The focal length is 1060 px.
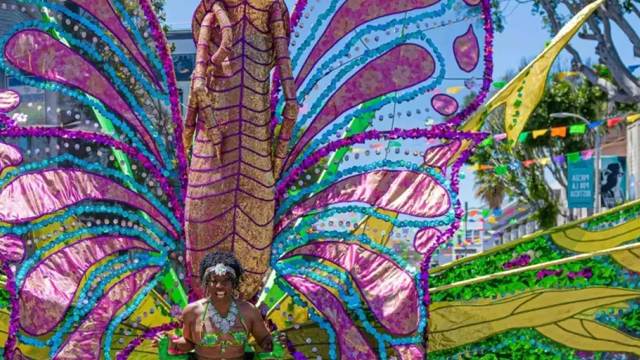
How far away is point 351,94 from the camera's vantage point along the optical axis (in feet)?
21.8

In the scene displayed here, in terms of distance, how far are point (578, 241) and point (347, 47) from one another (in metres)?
2.20

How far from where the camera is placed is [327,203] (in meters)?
6.42

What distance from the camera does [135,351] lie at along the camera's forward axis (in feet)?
20.4

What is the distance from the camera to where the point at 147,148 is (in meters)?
6.44

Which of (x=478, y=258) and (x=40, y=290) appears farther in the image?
(x=478, y=258)

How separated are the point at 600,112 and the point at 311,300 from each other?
3403 centimetres

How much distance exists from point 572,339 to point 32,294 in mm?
3086

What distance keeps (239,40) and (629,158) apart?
4142cm

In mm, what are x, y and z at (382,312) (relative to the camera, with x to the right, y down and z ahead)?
(347, 738, 5911)

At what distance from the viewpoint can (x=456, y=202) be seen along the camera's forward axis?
6234 millimetres

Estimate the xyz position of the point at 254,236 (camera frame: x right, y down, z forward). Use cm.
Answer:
(-38, 33, 610)

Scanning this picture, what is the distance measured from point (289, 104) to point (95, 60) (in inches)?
50.5

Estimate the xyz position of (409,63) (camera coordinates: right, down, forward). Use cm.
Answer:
(55, -72, 666)

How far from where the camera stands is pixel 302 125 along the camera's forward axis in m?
6.60

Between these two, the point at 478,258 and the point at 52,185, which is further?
the point at 478,258

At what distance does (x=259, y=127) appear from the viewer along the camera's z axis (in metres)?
6.10

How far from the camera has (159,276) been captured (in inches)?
242

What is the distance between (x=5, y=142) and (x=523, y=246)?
3597 millimetres

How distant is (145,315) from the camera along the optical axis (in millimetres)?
6288
